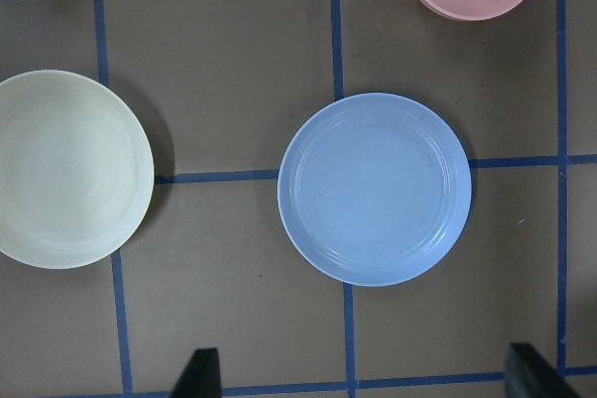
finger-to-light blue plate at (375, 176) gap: 14 inches
